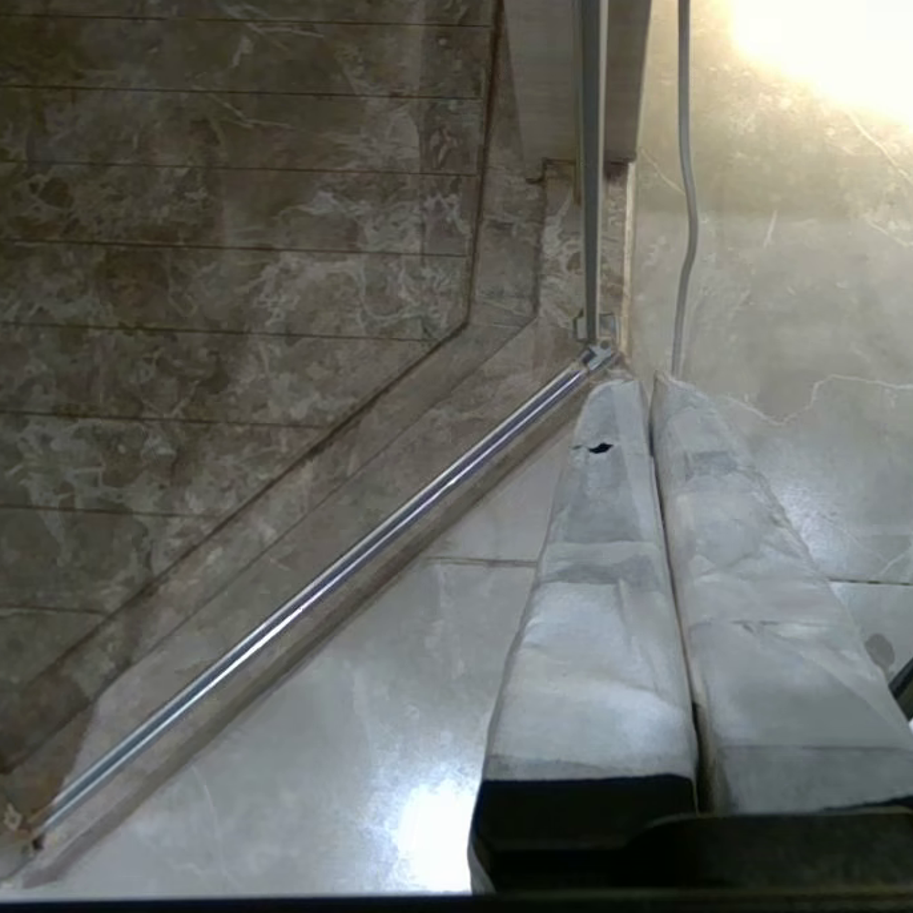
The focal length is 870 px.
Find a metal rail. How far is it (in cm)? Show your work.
Position in the image: (375, 548)
Edge pixels: (34, 827), (608, 348)
Apparent size = sqrt((608 - 34)^2 + (827 - 348)^2) = 748 px
True size ≈ 53.3 cm
Depth = focal length * true size / apparent size = 870 * 53.3 / 748 = 62.0 cm
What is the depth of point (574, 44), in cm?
58.3
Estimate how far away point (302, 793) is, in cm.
63.4
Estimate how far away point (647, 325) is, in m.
0.733
